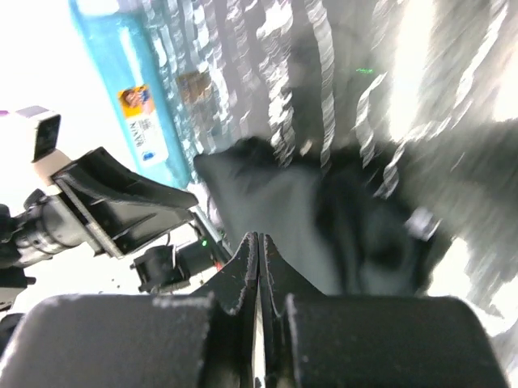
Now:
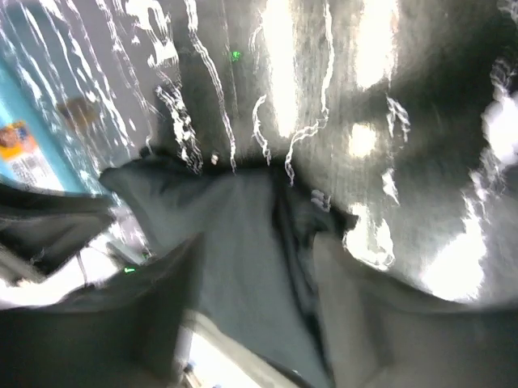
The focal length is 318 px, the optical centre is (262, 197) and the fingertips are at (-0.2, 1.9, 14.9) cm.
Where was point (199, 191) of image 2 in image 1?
[266, 180]
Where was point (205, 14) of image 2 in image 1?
out of view
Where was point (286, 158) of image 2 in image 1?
[389, 160]
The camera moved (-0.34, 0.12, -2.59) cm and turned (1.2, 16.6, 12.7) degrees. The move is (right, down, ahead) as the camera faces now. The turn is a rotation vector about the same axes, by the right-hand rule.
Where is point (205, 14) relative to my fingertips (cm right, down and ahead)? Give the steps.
Same point in image 1: out of view, so can't triangulate
Estimated depth ≈ 15.8 cm
Right of the camera = (x − centre x) × depth ÷ focal length = (205 − 262) × 15.8 ÷ 318 = -2.8 cm
Down from the camera = (y − centre y) × depth ÷ focal length = (14 − 197) × 15.8 ÷ 318 = -9.1 cm
Offset = (right, down, depth) − fingertips = (-2.8, -9.1, 15.8) − (-0.2, 1.9, 14.9) = (-2.6, -11.0, 0.9) cm
Is that point where the fingertips would close? no
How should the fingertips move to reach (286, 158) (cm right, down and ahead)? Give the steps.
Same point in image 1: (389, 160)
Lens distortion: small
With the camera's turn undone = (389, 160) rotated by (-1.2, -16.6, -12.7) degrees = (282, 153)
Disparity in y = 153 − 158 = -5 px, too small to triangulate
Estimated depth ≈ 18.0 cm
Right of the camera = (x − centre x) × depth ÷ focal length = (286 − 262) × 18.0 ÷ 318 = 1.4 cm
Down from the camera = (y − centre y) × depth ÷ focal length = (158 − 197) × 18.0 ÷ 318 = -2.2 cm
Offset = (right, down, depth) − fingertips = (1.4, -2.2, 18.0) − (-0.2, 1.9, 14.9) = (1.6, -4.1, 3.1) cm
Is that point where the fingertips would close? no
